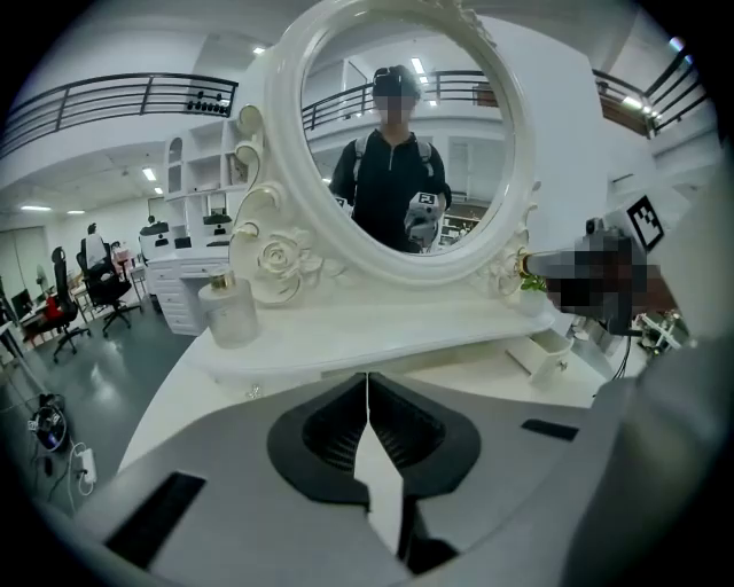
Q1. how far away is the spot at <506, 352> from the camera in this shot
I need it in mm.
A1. I'd estimate 325 millimeters.

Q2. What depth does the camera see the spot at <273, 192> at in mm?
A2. Somewhere near 203 millimeters.

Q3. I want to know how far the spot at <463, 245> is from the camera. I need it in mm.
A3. Roughly 331 millimeters from the viewpoint.

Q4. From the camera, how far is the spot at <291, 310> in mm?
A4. That's 289 millimeters.

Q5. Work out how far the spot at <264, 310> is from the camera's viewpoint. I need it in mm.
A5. Roughly 276 millimeters.

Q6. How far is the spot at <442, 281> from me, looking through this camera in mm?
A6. The depth is 315 millimeters.

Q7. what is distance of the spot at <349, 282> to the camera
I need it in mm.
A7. Around 293 millimeters.

